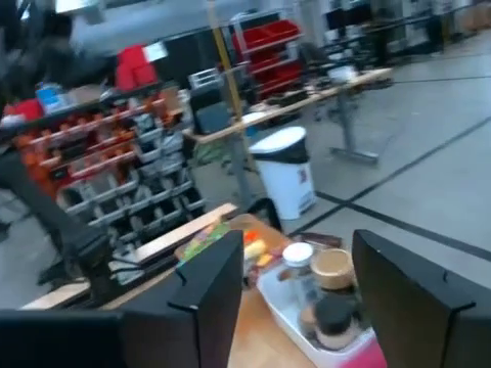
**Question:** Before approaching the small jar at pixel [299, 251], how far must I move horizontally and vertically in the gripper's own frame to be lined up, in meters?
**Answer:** You'd move 0.041 meters right and 0.218 meters down.

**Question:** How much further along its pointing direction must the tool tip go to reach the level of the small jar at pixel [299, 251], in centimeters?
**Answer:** I'd say 34.9 centimeters.

